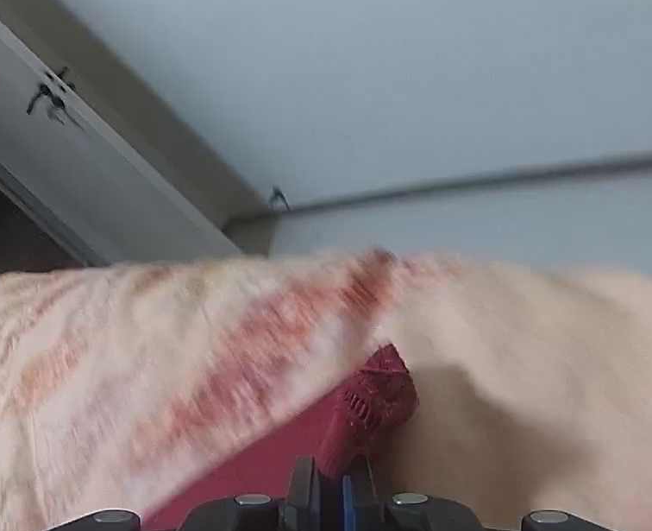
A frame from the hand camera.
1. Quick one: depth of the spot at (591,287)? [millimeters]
218
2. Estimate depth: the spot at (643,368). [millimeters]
171
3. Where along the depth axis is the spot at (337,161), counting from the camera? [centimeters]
206
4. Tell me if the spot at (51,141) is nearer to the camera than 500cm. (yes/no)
Yes
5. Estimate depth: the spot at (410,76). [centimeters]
156
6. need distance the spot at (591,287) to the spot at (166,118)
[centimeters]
239
